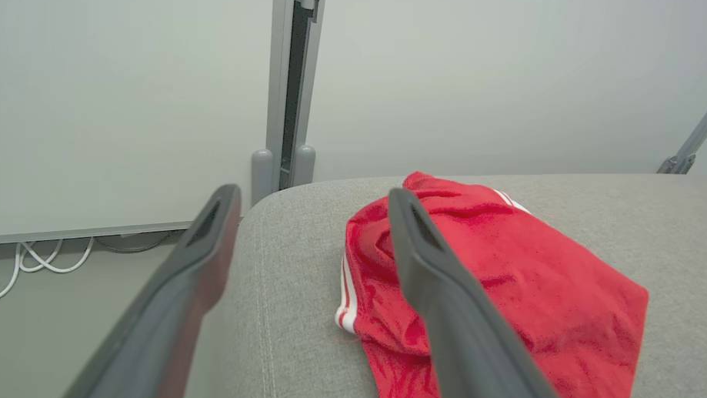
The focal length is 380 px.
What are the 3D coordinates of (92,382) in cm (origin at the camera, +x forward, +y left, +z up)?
(5.4, 4.0, -2.8)

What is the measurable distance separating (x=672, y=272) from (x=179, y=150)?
2.179 ft

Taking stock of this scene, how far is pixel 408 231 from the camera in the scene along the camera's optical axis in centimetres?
8.9

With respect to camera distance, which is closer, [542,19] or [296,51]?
[296,51]

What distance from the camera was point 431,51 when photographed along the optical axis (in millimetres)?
651

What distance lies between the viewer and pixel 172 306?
0.07 m

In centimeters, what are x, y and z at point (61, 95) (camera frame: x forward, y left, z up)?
(49.5, 42.5, 15.0)

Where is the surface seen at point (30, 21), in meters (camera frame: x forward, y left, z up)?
(0.426, 0.419, 0.231)

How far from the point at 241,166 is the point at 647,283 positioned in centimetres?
58.3

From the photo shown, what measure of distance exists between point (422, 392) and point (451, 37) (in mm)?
579

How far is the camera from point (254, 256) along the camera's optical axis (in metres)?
0.36

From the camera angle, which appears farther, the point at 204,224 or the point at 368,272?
the point at 368,272

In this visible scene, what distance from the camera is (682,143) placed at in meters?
1.05

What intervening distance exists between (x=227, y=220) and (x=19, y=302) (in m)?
0.77

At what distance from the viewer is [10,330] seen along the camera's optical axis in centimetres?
55.3

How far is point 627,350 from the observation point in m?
0.24

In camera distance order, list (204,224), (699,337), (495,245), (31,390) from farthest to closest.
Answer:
(31,390) → (699,337) → (495,245) → (204,224)

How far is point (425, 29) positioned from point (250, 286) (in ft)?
1.66

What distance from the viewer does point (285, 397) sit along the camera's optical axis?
252mm

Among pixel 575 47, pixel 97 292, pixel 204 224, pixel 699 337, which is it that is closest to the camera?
pixel 204 224

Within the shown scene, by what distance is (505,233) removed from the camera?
0.850 feet

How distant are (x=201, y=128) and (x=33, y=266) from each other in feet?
1.41

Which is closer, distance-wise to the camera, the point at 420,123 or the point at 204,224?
the point at 204,224
